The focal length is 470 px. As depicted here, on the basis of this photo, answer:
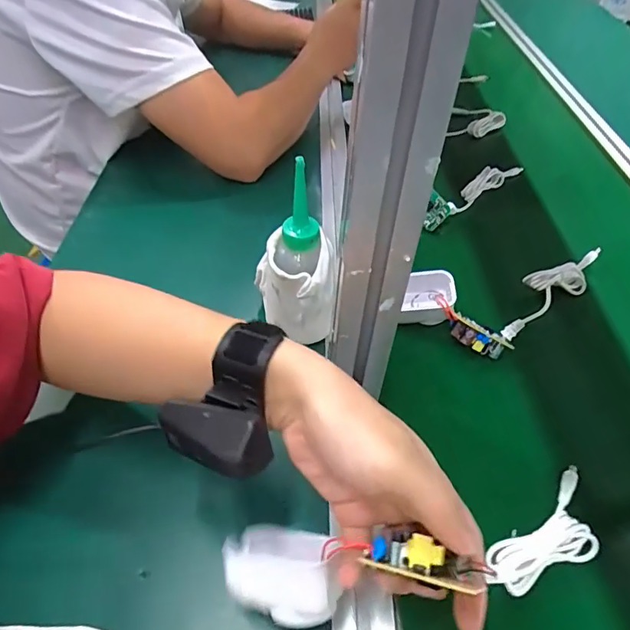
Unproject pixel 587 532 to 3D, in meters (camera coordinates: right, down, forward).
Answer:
(0.189, 0.151, 0.327)

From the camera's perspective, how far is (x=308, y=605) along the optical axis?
255 mm

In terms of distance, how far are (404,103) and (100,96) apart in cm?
50.9

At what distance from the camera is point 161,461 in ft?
1.12

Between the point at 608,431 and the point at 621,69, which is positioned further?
the point at 621,69

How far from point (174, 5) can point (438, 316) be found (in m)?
0.62

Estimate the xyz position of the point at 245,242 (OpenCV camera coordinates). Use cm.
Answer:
(-10.2, -10.7, 69.4)

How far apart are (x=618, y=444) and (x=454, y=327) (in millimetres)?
172

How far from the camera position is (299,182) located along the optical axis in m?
0.35

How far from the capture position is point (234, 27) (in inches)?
36.55

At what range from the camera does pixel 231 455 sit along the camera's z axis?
0.25 m

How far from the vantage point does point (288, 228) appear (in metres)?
0.38

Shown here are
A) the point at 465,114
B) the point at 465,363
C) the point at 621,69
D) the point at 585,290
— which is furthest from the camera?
the point at 621,69

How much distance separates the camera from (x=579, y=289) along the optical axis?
518 millimetres

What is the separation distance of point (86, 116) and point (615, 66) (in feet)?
4.79

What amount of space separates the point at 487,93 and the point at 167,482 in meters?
0.88

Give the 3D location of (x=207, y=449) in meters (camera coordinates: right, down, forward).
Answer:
(-0.057, 0.071, 0.249)

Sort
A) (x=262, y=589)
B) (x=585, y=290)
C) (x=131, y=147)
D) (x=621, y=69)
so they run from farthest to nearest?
(x=621, y=69) > (x=131, y=147) > (x=585, y=290) > (x=262, y=589)

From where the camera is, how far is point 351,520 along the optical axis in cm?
27.8

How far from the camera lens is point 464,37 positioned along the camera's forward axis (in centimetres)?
18.9

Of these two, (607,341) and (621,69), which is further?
(621,69)

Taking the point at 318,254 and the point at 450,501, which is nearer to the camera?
the point at 450,501

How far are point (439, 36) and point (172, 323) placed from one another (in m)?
0.23
